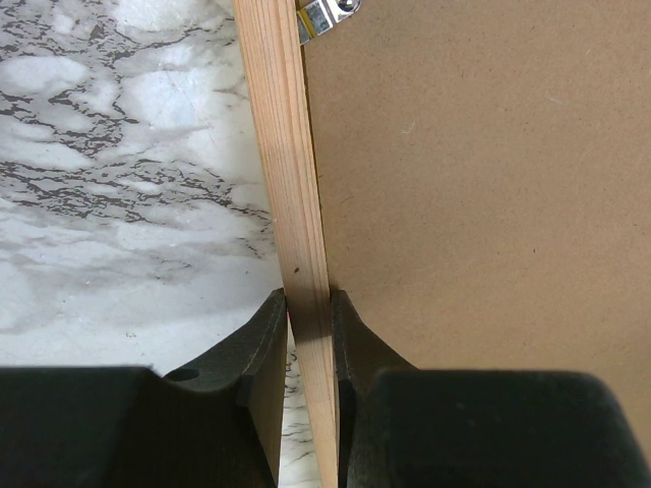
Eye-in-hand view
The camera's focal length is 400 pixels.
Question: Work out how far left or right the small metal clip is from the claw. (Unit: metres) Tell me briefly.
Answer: Estimate: 0.004 m right.

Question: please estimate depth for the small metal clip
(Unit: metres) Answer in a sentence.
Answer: Its depth is about 0.111 m.

